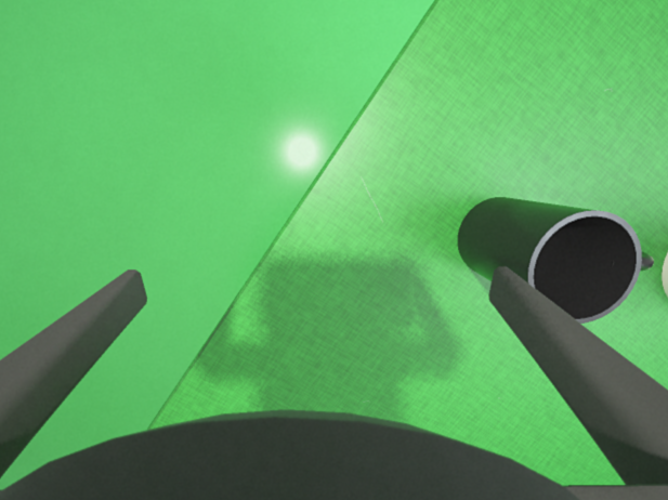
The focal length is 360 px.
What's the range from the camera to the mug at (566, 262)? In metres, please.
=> 0.258
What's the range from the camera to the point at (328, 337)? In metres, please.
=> 0.308
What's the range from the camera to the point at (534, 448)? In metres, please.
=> 0.350
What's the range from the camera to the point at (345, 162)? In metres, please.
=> 0.276
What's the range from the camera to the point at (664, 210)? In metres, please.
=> 0.305
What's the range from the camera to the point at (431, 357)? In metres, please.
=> 0.319
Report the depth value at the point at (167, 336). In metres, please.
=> 1.234
